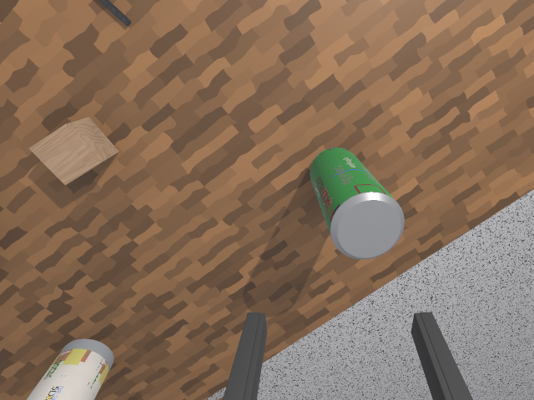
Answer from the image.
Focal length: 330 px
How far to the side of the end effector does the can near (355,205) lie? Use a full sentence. Laterally, the can near (355,205) lies away from the gripper tips by 1.7 cm to the right.
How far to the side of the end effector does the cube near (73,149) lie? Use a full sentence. Laterally, the cube near (73,149) lies away from the gripper tips by 21.2 cm to the left.
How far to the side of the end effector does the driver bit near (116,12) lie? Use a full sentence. Laterally, the driver bit near (116,12) lies away from the gripper tips by 17.4 cm to the left.
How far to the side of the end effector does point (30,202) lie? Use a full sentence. Laterally, point (30,202) lies away from the gripper tips by 29.3 cm to the left.
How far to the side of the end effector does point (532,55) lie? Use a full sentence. Laterally, point (532,55) lies away from the gripper tips by 20.5 cm to the right.
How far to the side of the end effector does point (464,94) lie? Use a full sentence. Laterally, point (464,94) lies away from the gripper tips by 14.1 cm to the right.
